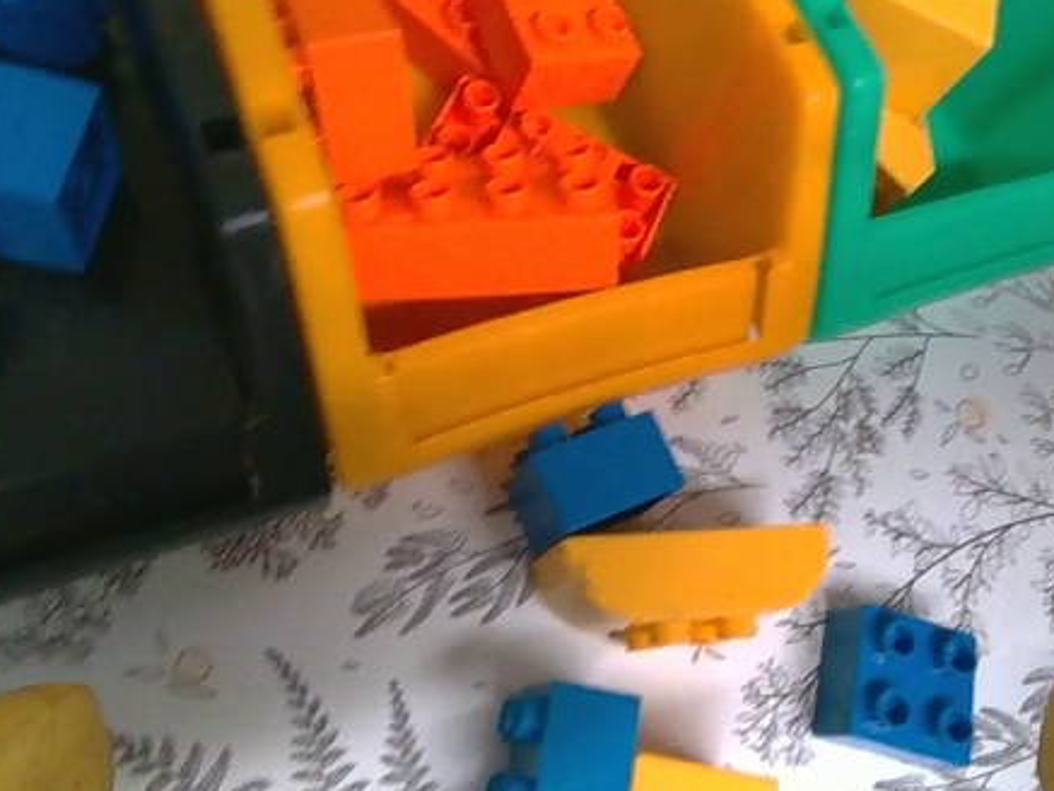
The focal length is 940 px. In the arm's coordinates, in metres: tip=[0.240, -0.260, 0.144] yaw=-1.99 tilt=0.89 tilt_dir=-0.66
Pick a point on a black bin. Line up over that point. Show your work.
Black bin: at (165, 425)
Where the gripper would land: (416, 753)
Gap right in the picture: about -0.055 m
Gap up in the picture: about 0.057 m
Picture right, in the arm's axes = (cos(yaw), sin(yaw)) = (cos(-1.99), sin(-1.99)) = (-0.407, -0.913)
Picture up, in the arm's axes = (-sin(yaw), cos(yaw)) = (0.913, -0.407)
Move = gap right * picture right + gap up * picture up = -0.055 * (-0.407, -0.913) + 0.057 * (0.913, -0.407) = (0.074, 0.027) m
Goal = tip + move = (0.240, -0.260) + (0.074, 0.027) = (0.314, -0.233) m
Length of the move = sqrt(0.074^2 + 0.027^2) = 0.079 m
Lined up already (within 0.02 m)? 0.079 >= 0.02, so no
